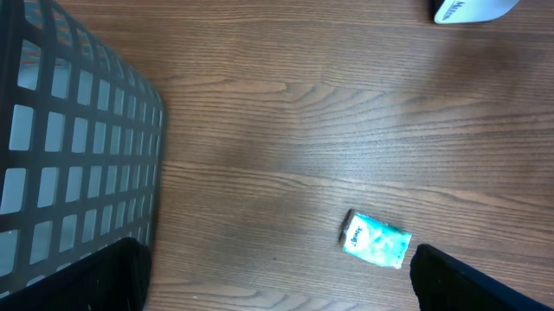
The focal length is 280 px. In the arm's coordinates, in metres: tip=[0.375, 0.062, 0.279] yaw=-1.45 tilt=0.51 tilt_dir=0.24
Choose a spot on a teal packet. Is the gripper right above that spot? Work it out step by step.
Teal packet: pixel (374, 241)
Going straight down, the gripper lands at: (291, 193)
Error right in the image ≈ 0.101 m
Error up in the image ≈ -0.056 m
Image right, in the arm's axes = (cos(yaw), sin(yaw)) = (cos(-1.45), sin(-1.45)) = (0.121, -0.993)
Image up, in the arm's axes = (-sin(yaw), cos(yaw)) = (0.993, 0.121)
Move = error right × image right + error up × image up = 0.101 × (0.121, -0.993) + (-0.056) × (0.993, 0.121) = (-0.043, -0.107) m
New position = tip + move = (0.375, 0.062) + (-0.043, -0.107) = (0.332, -0.045) m
Distance to move = √((-0.043)² + (-0.107)²) = 0.115 m
Lined up (within 0.02 m)? 0.115 ≥ 0.02, so no
